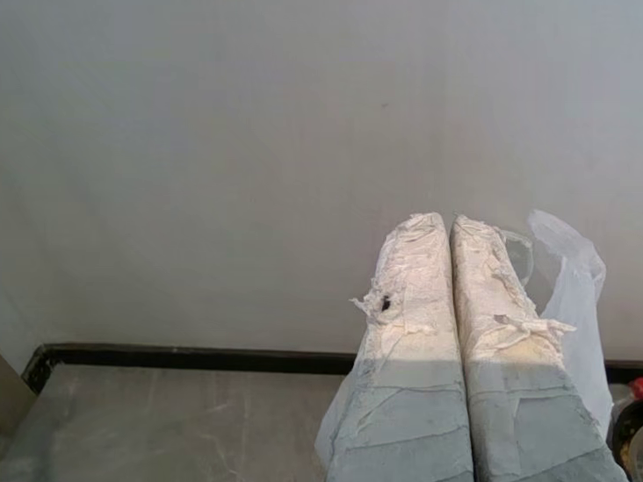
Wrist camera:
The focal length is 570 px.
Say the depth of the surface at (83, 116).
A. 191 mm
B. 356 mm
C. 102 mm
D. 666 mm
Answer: D
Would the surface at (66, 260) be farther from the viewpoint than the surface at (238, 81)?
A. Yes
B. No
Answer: A
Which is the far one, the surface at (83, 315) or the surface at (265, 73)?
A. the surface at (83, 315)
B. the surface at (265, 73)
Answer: A
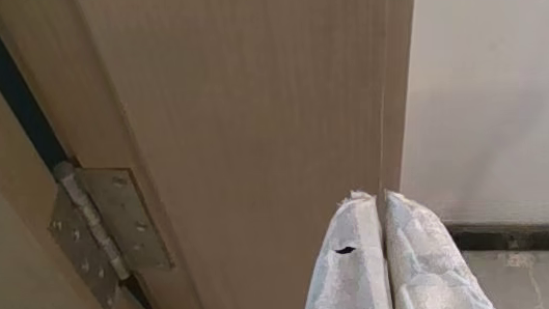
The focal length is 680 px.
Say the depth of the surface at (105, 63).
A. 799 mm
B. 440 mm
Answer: B
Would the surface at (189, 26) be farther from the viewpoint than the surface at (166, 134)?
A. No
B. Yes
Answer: A
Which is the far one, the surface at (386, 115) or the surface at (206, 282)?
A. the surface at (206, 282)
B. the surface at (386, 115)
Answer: A
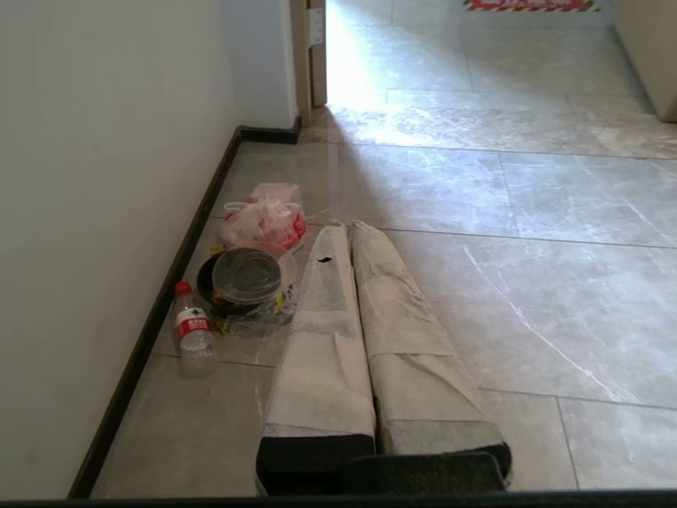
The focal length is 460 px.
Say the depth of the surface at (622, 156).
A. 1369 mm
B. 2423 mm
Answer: A
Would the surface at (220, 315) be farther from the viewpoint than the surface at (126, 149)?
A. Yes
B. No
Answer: A
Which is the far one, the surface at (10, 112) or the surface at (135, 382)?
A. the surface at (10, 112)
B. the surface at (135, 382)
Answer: B
